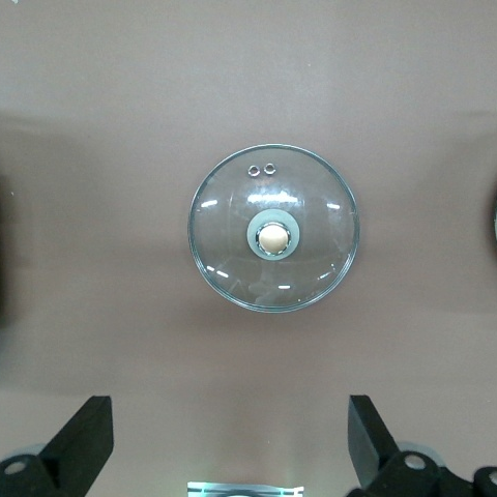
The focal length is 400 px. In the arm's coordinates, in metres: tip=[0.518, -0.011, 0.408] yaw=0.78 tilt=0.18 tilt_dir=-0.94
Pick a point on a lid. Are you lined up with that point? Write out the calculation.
Lid: pixel (275, 222)
Where the gripper would land: (256, 225)
Error right in the picture ≈ 0.026 m
Error up in the picture ≈ 0.005 m
Picture right, in the arm's axes = (cos(yaw), sin(yaw)) = (cos(0.78), sin(0.78)) = (0.711, 0.703)
Picture up, in the arm's axes = (-sin(yaw), cos(yaw)) = (-0.703, 0.711)
Move = error right × picture right + error up × picture up = 0.026 × (0.711, 0.703) + 0.005 × (-0.703, 0.711) = (0.015, 0.022) m
New position = tip + move = (0.518, -0.011) + (0.015, 0.022) = (0.533, 0.011) m
Length of the move = √(0.015² + 0.022²) = 0.027 m
Lined up (within 0.02 m)? 0.027 ≥ 0.02, so no
